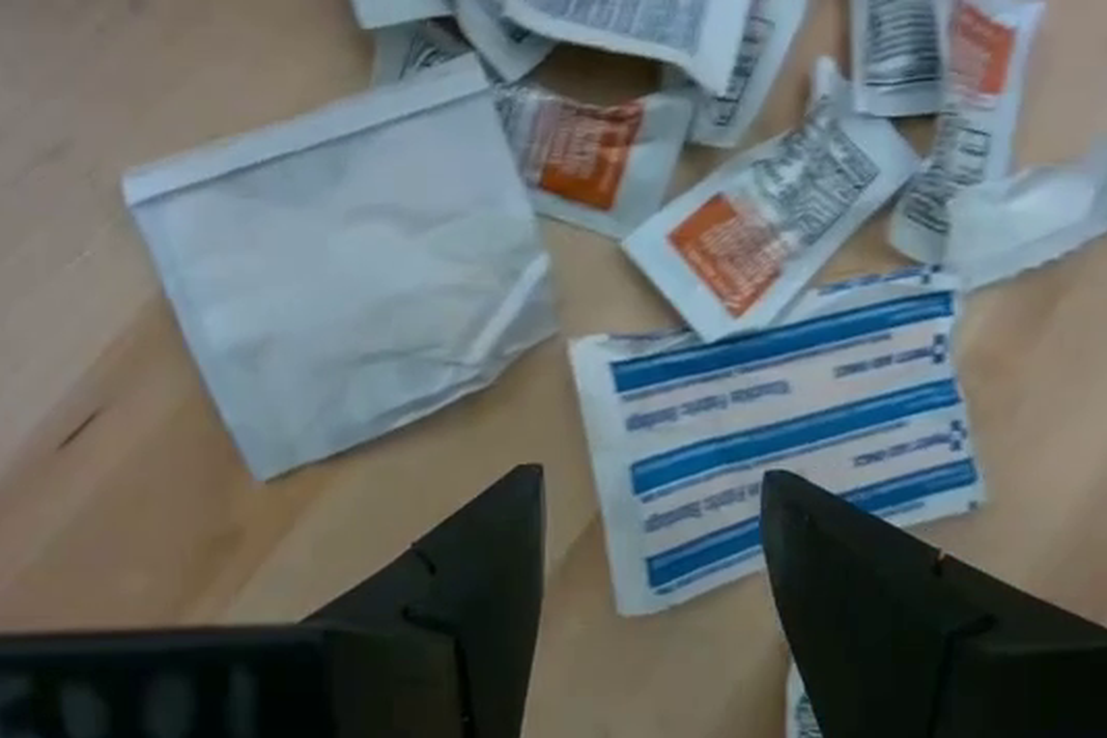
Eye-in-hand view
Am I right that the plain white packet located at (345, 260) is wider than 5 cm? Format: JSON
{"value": true}

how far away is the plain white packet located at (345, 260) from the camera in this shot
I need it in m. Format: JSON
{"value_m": 0.126}

